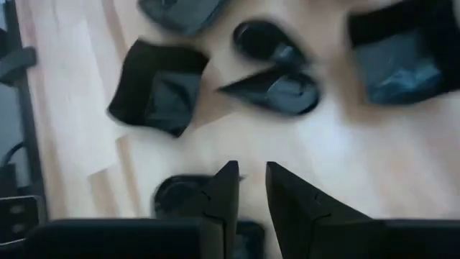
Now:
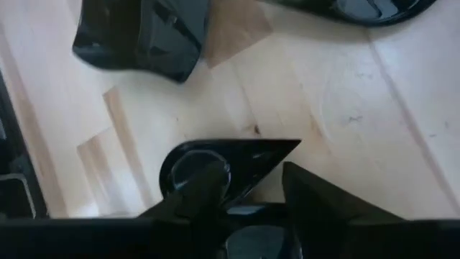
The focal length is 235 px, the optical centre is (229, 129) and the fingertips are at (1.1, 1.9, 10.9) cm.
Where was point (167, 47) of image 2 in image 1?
[169, 114]
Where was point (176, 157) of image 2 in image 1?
[166, 185]
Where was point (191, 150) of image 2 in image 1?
[178, 181]
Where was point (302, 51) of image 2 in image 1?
[251, 125]
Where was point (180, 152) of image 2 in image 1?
[169, 182]
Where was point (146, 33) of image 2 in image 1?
[156, 105]
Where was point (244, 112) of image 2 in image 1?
[212, 159]
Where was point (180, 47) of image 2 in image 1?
[179, 114]
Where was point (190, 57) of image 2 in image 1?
[184, 121]
